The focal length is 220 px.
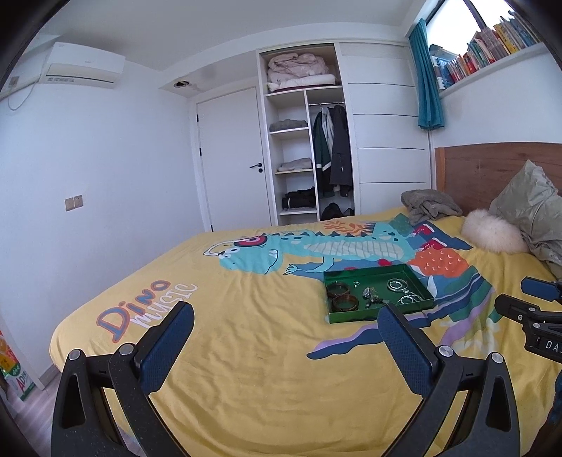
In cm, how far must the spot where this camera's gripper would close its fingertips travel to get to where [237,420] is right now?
32.8

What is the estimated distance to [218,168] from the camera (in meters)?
2.50

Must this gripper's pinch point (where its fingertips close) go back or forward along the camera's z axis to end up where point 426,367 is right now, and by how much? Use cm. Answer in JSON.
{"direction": "back", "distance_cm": 7.2}

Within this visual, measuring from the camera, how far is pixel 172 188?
217.3cm

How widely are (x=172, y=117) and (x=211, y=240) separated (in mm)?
1846

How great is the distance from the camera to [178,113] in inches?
83.62

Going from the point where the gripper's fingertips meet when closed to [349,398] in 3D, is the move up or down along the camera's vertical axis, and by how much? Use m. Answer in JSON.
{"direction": "down", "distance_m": 0.253}

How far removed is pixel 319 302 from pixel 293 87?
6.182ft

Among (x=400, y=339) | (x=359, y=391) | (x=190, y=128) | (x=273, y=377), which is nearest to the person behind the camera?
(x=400, y=339)

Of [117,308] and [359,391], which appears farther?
[117,308]

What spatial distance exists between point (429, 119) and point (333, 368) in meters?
1.66

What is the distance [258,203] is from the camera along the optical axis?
2532mm

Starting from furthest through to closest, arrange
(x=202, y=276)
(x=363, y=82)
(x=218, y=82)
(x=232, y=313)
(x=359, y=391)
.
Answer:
(x=218, y=82) → (x=363, y=82) → (x=202, y=276) → (x=232, y=313) → (x=359, y=391)

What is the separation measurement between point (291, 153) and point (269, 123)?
529 mm

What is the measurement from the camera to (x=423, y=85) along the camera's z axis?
3.617 ft

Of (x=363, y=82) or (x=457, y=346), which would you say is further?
(x=363, y=82)

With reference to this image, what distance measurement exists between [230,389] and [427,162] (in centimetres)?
202.2

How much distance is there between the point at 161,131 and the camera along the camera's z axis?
74.84 inches

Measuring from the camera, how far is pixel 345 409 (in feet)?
0.92

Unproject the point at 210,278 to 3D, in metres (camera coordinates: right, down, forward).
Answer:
(-0.298, 0.153, 0.813)

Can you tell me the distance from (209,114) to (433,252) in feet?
9.00

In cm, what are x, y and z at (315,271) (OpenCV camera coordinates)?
(10.7, 11.7, 77.9)

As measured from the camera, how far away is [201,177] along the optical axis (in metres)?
2.57

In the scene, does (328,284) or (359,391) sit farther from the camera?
(328,284)

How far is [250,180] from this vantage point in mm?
2462

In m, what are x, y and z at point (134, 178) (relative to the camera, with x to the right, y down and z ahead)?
(-1.450, -0.580, 1.632)

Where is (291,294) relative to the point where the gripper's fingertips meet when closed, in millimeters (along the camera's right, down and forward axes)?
(16, 134, 528)
